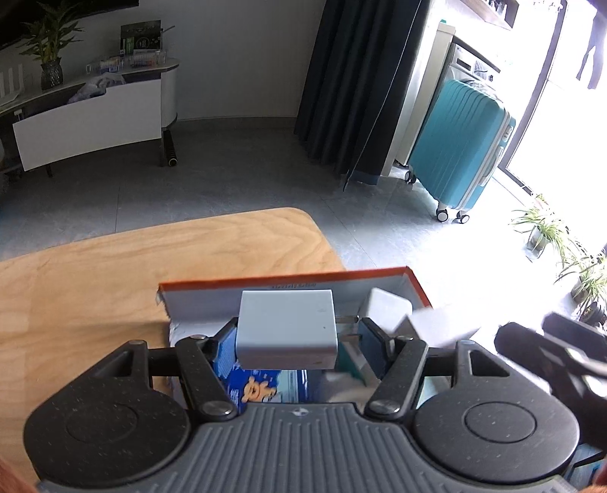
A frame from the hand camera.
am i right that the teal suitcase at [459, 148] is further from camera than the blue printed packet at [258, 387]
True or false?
true
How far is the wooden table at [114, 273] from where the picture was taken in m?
around 0.248 metres
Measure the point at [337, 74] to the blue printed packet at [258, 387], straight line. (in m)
around 1.227 metres
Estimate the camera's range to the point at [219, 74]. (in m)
around 1.143 metres
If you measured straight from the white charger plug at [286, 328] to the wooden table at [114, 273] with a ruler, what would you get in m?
around 0.222 metres
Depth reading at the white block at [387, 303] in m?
around 0.211 metres
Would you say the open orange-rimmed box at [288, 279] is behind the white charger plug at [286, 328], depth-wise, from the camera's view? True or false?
true
